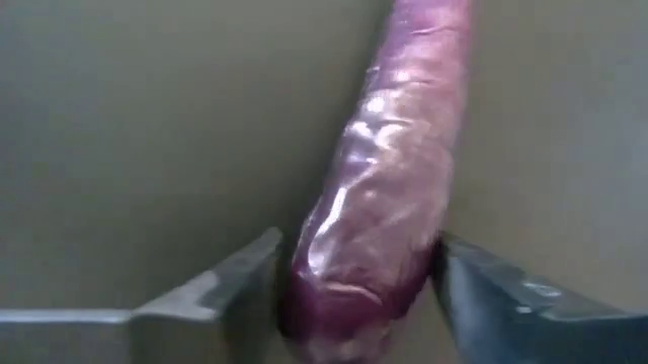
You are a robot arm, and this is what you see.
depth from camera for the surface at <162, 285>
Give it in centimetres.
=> 11.1 cm.
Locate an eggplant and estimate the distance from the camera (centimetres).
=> <390, 173>, 8.9 cm
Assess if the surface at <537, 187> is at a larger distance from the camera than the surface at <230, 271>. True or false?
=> True.
